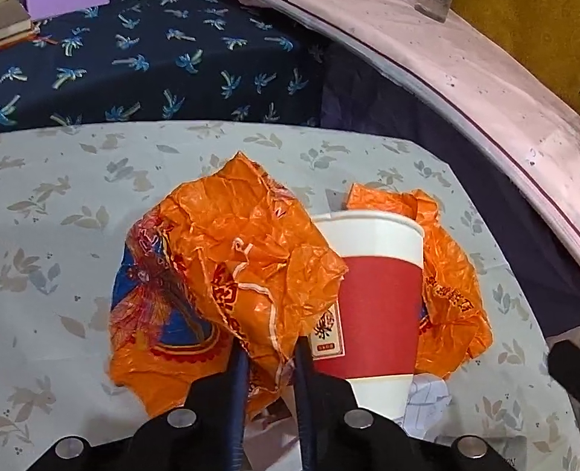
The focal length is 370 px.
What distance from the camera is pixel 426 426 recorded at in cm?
18.1

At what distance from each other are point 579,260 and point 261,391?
1.416 feet

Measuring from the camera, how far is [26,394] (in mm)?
143

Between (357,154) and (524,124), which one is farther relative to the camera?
(524,124)

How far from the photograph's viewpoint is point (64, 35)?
43.6cm

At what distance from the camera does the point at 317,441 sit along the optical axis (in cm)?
7.2

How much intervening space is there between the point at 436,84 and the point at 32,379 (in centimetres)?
51.6

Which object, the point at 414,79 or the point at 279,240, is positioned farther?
the point at 414,79

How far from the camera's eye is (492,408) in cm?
20.5

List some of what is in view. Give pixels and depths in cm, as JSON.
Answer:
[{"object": "upright red-and-white paper cup", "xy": [381, 306], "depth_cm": 14.1}, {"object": "bigger orange bag", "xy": [209, 274], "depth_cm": 11.4}, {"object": "dark palm-print table", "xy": [148, 64], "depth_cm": 42.3}]

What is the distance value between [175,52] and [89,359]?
1.437ft

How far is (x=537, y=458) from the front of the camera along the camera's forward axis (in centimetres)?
18.4

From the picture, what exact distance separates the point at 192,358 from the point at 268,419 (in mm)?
56

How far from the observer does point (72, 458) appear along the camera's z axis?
2.24 inches

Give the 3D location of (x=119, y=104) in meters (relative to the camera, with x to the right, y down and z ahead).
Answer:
(-0.219, -0.173, 0.428)

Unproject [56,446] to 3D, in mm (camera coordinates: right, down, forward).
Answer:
(-50, 45, 59)

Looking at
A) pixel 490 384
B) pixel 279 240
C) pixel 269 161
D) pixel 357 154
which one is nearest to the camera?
pixel 279 240

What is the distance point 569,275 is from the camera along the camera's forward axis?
0.456m
